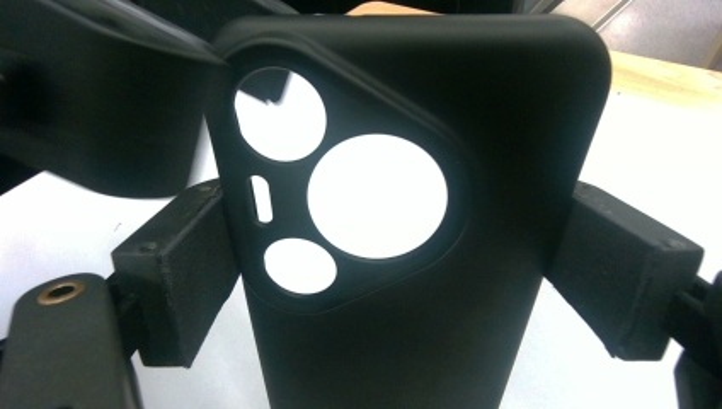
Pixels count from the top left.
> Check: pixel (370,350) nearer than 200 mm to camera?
Yes
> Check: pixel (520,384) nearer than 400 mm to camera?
Yes
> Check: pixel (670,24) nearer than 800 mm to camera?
No
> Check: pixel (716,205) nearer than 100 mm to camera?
No
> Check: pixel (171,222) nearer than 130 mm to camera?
Yes
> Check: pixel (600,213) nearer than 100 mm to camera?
Yes
